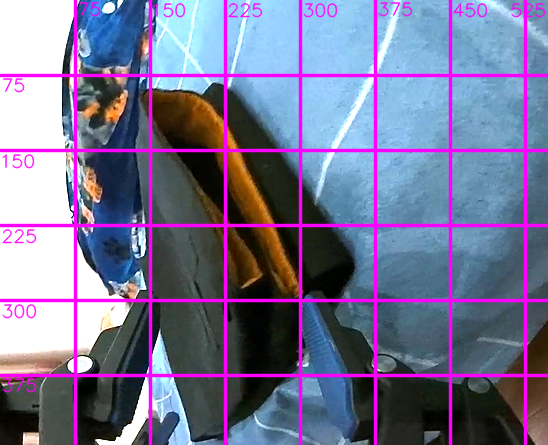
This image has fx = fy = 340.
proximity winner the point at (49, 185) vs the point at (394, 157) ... the point at (394, 157)
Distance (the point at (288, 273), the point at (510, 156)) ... 9.0 centimetres
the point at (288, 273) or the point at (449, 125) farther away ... the point at (288, 273)
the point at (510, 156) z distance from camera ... 7.2 centimetres
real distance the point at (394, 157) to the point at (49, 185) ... 80.5 centimetres
